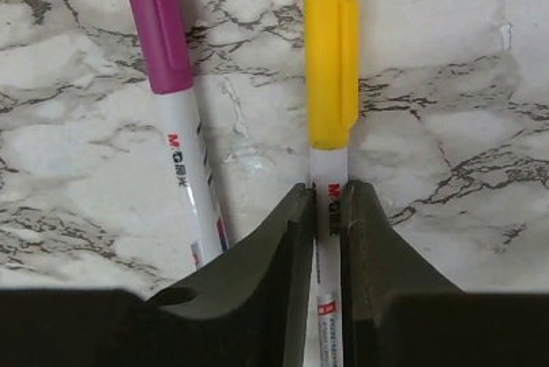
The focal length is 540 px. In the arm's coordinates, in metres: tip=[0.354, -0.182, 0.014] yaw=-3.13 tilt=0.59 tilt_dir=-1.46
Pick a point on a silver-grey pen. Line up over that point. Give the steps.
Silver-grey pen: at (330, 169)
Spot straight below the gripper: (329, 195)
Gap right in the image ≈ 0.001 m
Gap up in the image ≈ 0.010 m
Image right, in the arm's axes = (cos(yaw), sin(yaw)) = (cos(-3.13), sin(-3.13)) = (-1.000, -0.012)
Image up, in the arm's axes = (-sin(yaw), cos(yaw)) = (0.012, -1.000)
Move = gap right * image right + gap up * image up = 0.001 * (-1.000, -0.012) + 0.010 * (0.012, -1.000) = (-0.001, -0.010) m
Target = tip + move = (0.354, -0.182) + (-0.001, -0.010) = (0.353, -0.192) m
Length of the move = sqrt((-0.001)^2 + (-0.010)^2) = 0.010 m
Already lined up (within 0.02 m)? 0.010 < 0.02, so yes
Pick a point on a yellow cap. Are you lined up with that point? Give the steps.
Yellow cap: at (331, 60)
Spot straight below the gripper: (329, 195)
Gap right in the image ≈ 0.002 m
Gap up in the image ≈ 0.039 m
Image right, in the arm's axes = (cos(yaw), sin(yaw)) = (cos(-3.13), sin(-3.13)) = (-1.000, -0.012)
Image up, in the arm's axes = (-sin(yaw), cos(yaw)) = (0.012, -1.000)
Move = gap right * image right + gap up * image up = 0.002 * (-1.000, -0.012) + 0.039 * (0.012, -1.000) = (-0.002, -0.039) m
Target = tip + move = (0.354, -0.182) + (-0.002, -0.039) = (0.352, -0.221) m
Length of the move = sqrt((-0.002)^2 + (-0.039)^2) = 0.039 m
Lined up (within 0.02 m)? 0.039 >= 0.02, so no
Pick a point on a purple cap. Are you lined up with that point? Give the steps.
Purple cap: at (154, 6)
Spot straight below the gripper: (329, 195)
Gap right in the image ≈ -0.040 m
Gap up in the image ≈ 0.052 m
Image right, in the arm's axes = (cos(yaw), sin(yaw)) = (cos(-3.13), sin(-3.13)) = (-1.000, -0.012)
Image up, in the arm's axes = (-sin(yaw), cos(yaw)) = (0.012, -1.000)
Move = gap right * image right + gap up * image up = -0.040 * (-1.000, -0.012) + 0.052 * (0.012, -1.000) = (0.041, -0.052) m
Target = tip + move = (0.354, -0.182) + (0.041, -0.052) = (0.395, -0.234) m
Length of the move = sqrt(0.041^2 + (-0.052)^2) = 0.066 m
Lined up (within 0.02 m)? 0.066 >= 0.02, so no
